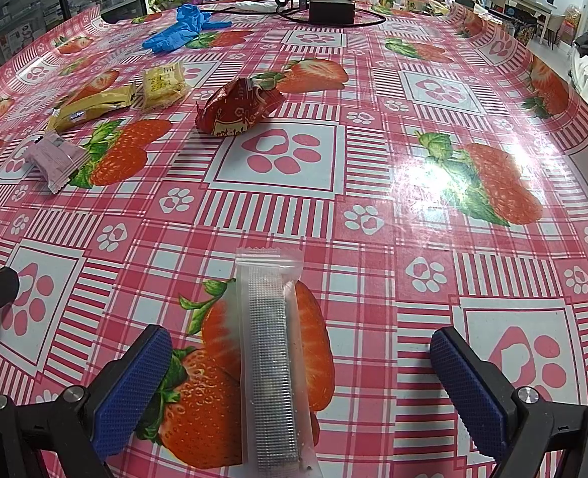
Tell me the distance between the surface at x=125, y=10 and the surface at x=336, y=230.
188.7 cm.
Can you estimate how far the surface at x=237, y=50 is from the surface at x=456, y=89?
23.4 cm.
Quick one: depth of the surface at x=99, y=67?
32.0 cm.
